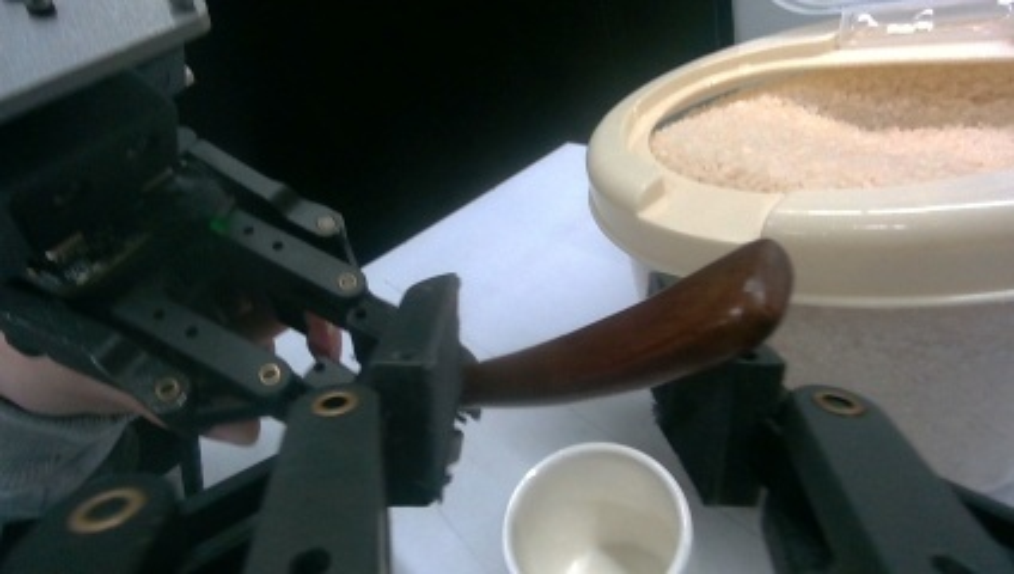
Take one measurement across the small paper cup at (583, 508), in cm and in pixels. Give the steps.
Actual size ≈ 6.1 cm
Edge pixels: (508, 508), (687, 508)
Size in the image = 687 - 508 = 179 px
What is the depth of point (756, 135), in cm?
21.5
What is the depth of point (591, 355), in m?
0.079
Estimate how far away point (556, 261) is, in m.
0.442
